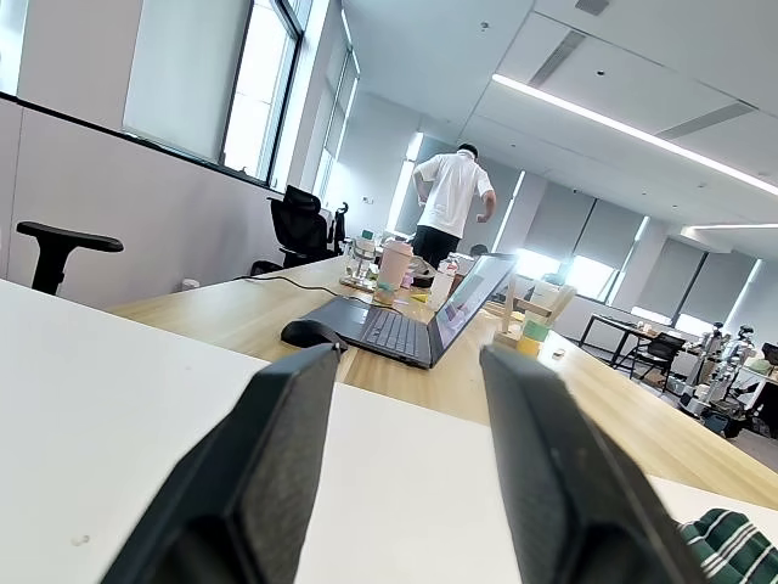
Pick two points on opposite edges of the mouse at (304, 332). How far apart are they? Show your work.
Actual span: about 7.6 cm
Edge pixels: (282, 330), (339, 337)
Span in pixels = sqrt((339 - 282)^2 + (337 - 330)^2) = 57 px
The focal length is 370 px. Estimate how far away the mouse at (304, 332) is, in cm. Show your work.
Distance from the camera = focal length * actual span / span in pixels = 370 * 7.6 / 57 = 49.3 cm
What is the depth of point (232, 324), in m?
0.48
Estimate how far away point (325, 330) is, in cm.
51.2
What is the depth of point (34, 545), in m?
0.16
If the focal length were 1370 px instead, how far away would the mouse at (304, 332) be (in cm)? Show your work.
Distance from the camera = focal length * actual span / span in pixels = 1370 * 7.6 / 57 = 182.7 cm
